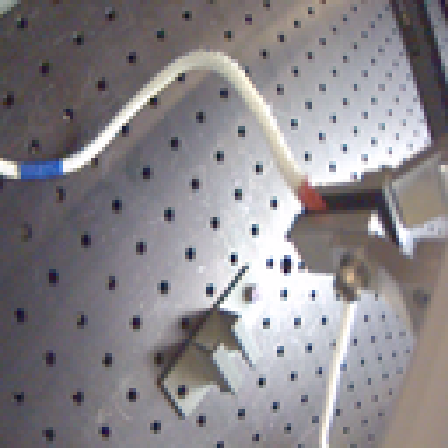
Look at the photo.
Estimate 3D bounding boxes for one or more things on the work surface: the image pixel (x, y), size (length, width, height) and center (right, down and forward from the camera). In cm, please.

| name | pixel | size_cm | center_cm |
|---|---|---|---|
| gray metal bracket | [211, 355] | [8.7, 3.9, 3.0] | [0.2, 6.6, 24.3] |

